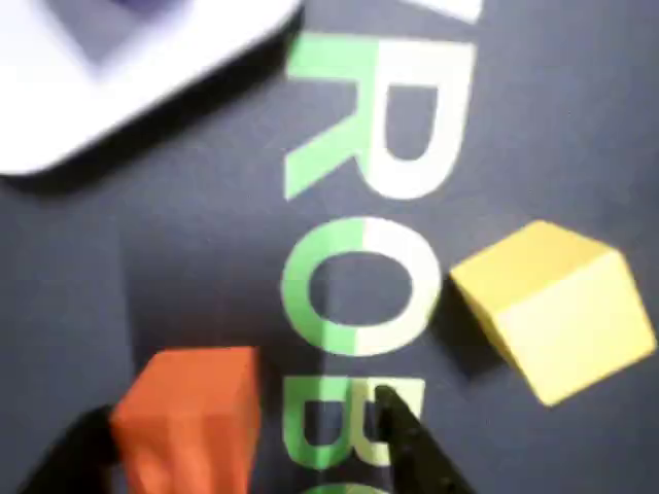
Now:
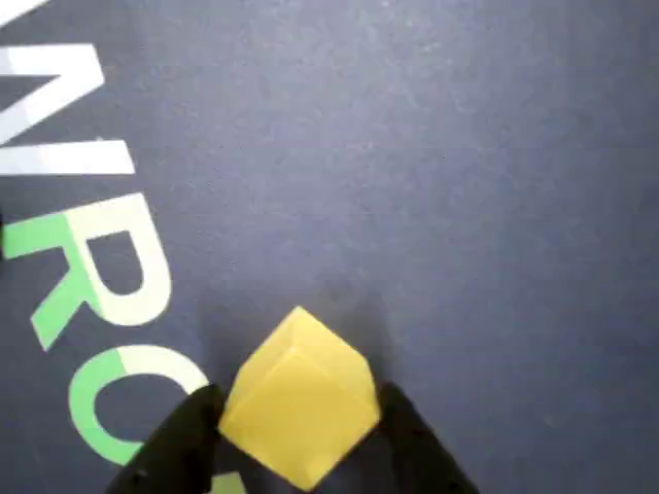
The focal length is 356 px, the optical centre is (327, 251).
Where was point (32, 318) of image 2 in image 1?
[288, 156]
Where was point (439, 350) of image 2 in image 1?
hidden
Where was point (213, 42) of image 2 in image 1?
out of view
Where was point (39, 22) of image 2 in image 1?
out of view
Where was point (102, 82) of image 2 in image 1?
out of view
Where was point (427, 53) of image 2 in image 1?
out of view
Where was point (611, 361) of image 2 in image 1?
out of view
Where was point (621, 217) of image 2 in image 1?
out of view
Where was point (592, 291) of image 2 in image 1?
out of view
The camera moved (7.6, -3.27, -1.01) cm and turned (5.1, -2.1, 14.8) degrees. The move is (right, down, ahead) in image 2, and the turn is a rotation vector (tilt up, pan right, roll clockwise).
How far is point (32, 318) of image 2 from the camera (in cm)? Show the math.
Same point in image 1: (288, 156)
Lens distortion: small
Corrected for the turn = (288, 156) rotated by (-5.1, 2.1, -14.8) degrees = (283, 200)
Disparity in x = 283 − 32 = 251 px
Pixels from centre = 283 − 327 = -44 px
Depth = (focal length × move right − pixels from centre × move ahead) / disparity = (356 × 7.6 − (-44) × (-1.01)) / 251 = (2705.6 − 44.44) / 251 = 2661.16 / 251 = 10.6 cm
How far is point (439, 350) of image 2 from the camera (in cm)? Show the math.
Same point in image 1: hidden, so can't triangulate
Depth by eye ≈ 11.2 cm
